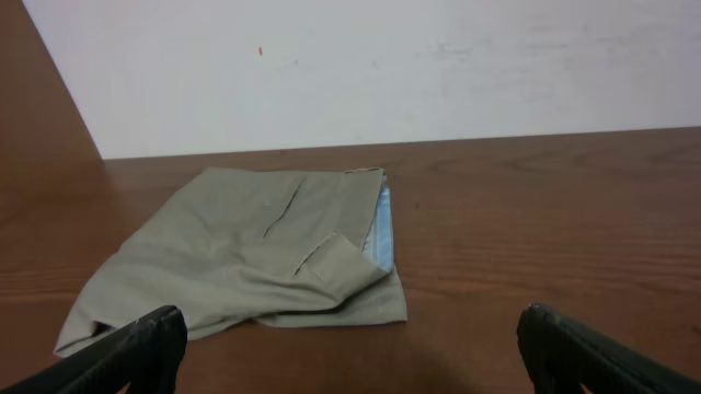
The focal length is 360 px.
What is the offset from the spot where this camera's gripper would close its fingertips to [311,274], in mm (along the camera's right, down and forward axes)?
(-33, 28, 191)

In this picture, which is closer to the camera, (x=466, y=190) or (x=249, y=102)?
(x=466, y=190)

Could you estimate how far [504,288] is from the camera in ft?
1.04

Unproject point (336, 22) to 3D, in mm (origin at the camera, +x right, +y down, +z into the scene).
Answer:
(-26, -259, 523)

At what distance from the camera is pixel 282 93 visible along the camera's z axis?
0.58m

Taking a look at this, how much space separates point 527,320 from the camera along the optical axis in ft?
0.30

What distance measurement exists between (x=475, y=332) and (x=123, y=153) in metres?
0.68

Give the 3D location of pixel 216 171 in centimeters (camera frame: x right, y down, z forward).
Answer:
(-20.1, -3.9, 51.8)

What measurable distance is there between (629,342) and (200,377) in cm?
32.3

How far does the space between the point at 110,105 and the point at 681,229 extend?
827 millimetres

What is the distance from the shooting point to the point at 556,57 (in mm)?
526

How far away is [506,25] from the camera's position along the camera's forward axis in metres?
0.51

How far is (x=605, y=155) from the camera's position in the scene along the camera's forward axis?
509mm

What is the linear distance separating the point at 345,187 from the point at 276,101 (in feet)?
0.83

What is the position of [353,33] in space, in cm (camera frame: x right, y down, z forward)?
(-0.1, -24.5, 52.9)

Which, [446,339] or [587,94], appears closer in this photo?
[446,339]

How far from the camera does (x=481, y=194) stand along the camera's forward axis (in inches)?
17.74

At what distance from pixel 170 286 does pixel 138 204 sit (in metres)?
0.27

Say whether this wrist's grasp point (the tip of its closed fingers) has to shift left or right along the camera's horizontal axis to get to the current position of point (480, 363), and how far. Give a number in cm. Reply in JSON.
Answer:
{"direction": "right", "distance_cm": 9.3}

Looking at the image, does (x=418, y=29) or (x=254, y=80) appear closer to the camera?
(x=418, y=29)

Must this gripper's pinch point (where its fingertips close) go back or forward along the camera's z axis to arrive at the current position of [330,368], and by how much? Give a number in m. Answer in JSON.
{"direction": "forward", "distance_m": 0.171}

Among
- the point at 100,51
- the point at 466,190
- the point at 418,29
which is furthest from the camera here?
the point at 100,51

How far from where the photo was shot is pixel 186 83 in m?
0.59

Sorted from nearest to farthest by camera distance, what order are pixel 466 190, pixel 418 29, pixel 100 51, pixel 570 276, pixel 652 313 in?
1. pixel 652 313
2. pixel 570 276
3. pixel 466 190
4. pixel 418 29
5. pixel 100 51

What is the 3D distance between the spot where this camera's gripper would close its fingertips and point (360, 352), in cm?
19.9

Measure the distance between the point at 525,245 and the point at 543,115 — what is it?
1.004 ft

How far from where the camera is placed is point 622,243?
0.35 meters
